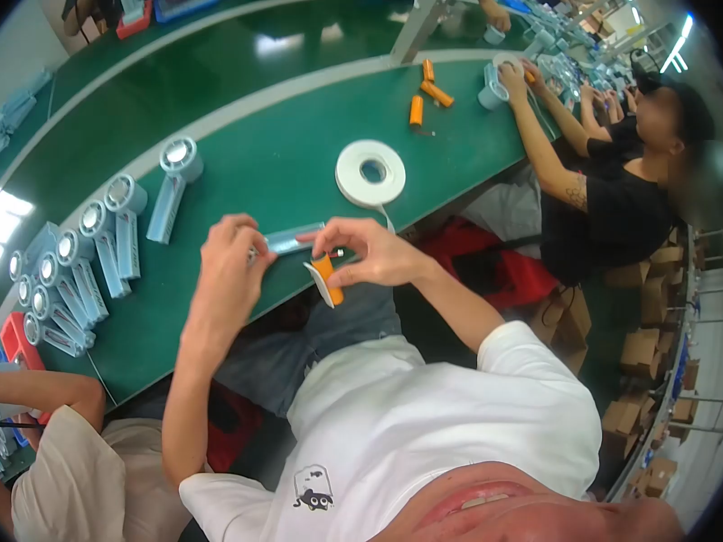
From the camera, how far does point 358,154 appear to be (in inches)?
15.67

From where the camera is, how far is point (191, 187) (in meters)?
0.345

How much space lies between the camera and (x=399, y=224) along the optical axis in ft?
1.423

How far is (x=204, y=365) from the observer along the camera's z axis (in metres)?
0.243

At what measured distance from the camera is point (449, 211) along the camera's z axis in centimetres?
104.5

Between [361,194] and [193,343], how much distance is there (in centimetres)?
30.1

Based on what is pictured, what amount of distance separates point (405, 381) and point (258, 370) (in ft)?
1.050

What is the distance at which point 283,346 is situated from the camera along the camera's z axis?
1.891 ft

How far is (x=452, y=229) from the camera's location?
3.646ft

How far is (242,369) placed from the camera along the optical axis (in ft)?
1.786

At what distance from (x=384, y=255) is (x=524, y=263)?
676 millimetres

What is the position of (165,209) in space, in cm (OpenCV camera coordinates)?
(-26.7, -8.6, 30.7)

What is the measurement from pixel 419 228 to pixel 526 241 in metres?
0.521

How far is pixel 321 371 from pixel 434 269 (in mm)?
325

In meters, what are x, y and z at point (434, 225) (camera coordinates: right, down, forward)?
(0.307, -0.191, 1.134)

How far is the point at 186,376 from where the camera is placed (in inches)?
9.33

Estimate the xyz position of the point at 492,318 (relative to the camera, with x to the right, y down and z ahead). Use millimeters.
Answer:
(220, 78, 424)

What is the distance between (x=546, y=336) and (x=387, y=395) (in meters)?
0.830
